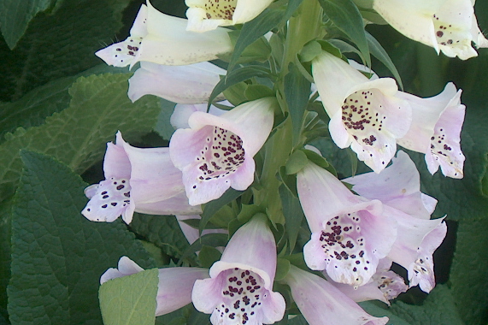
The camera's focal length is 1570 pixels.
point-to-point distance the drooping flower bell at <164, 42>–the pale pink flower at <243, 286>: 8.9 centimetres
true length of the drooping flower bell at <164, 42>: 4.7 centimetres
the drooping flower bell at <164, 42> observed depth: 54.5 centimetres
